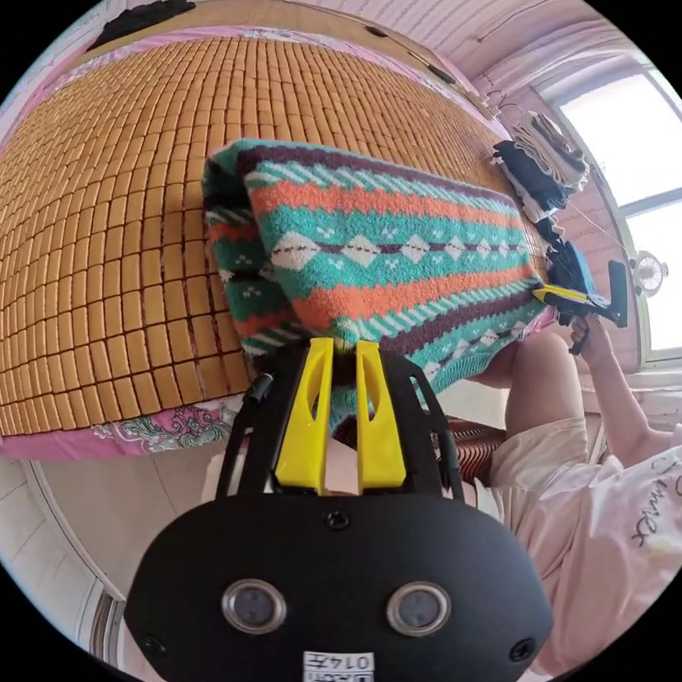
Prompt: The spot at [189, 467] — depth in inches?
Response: 25.0 inches

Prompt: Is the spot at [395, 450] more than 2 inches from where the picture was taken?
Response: Yes

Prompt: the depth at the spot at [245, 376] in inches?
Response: 8.4 inches

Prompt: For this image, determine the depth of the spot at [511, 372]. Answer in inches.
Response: 22.1 inches

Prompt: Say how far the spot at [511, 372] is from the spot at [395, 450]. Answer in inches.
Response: 27.1 inches

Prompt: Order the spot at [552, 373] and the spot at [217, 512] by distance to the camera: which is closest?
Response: The spot at [217, 512]

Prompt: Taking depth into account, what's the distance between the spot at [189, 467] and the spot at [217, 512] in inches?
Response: 34.2 inches

